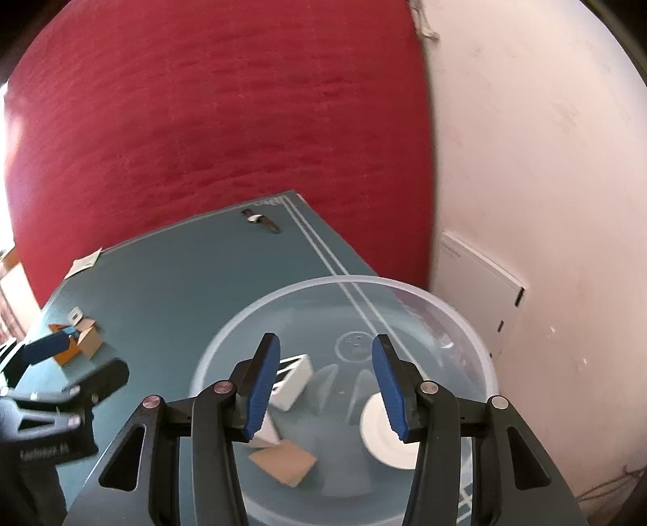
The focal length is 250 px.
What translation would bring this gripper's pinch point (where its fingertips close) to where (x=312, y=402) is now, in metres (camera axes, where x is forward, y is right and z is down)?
(0.048, -0.010, 0.064)

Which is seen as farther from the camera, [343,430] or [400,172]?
[400,172]

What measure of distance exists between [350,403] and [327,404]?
17 mm

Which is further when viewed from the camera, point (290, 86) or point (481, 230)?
point (481, 230)

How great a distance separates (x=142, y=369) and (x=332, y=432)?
0.214m

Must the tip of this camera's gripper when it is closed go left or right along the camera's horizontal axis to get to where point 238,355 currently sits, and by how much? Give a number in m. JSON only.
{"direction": "left", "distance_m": 0.076}

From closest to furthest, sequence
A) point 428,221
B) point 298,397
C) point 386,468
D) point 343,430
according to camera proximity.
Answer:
point 386,468
point 343,430
point 298,397
point 428,221

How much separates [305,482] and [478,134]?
845 mm

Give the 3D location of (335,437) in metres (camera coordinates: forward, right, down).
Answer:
(0.152, 0.009, 0.117)

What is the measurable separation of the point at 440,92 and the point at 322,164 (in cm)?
50.3

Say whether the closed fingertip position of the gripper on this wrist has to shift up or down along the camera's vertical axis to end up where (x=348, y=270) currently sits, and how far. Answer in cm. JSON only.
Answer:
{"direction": "up", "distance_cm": 4.0}

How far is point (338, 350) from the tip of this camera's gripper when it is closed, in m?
0.095

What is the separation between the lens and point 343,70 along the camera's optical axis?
0.545 meters

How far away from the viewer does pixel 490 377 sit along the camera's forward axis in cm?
13.7

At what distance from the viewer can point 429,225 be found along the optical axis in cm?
90.0

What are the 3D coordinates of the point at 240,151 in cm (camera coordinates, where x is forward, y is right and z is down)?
(59.5, -22.7, -33.2)

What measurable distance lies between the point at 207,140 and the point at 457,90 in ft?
2.510

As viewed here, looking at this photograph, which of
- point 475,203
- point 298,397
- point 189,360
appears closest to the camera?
point 298,397

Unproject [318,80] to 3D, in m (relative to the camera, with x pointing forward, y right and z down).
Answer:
(0.547, -0.014, -0.542)

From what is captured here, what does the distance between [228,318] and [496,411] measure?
10.66 inches

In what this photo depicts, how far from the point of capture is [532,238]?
48.6 cm

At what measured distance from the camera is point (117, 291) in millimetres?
347

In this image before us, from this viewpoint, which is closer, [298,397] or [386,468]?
[386,468]

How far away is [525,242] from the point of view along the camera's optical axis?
515mm

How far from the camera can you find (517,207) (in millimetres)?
510

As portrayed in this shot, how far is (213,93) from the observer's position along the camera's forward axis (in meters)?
0.490

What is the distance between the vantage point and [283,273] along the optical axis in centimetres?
33.8
